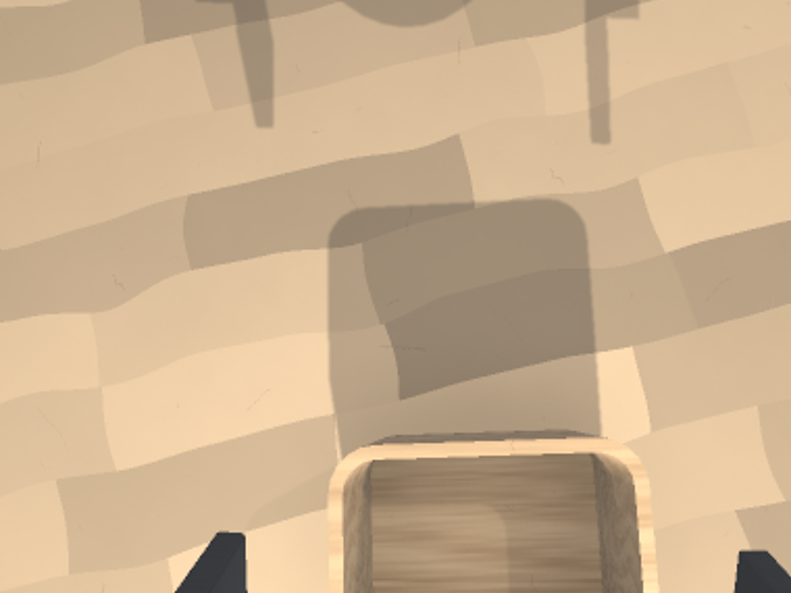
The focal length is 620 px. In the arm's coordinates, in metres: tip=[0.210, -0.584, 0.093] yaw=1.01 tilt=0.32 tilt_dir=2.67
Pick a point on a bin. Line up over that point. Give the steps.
Bin: at (490, 535)
Going straight down, the gripper lands at: (477, 509)
Offset right in the image ≈ 0.006 m
Offset up in the image ≈ -0.009 m
Image right, in the arm's axes = (cos(yaw), sin(yaw)) = (cos(1.01), sin(1.01)) = (0.532, 0.847)
Image up, in the arm's axes = (-sin(yaw), cos(yaw)) = (-0.847, 0.532)
Move = offset right × image right + offset up × image up = 0.006 × (0.532, 0.847) + (-0.009) × (-0.847, 0.532) = (0.011, 0.000) m
Goal = tip + move = (0.210, -0.584) + (0.011, 0.000) = (0.221, -0.584) m
Length of the move = √(0.011² + 0.000²) = 0.011 m
Lined up before the move (within 0.02 m)? 0.011 < 0.02, so yes
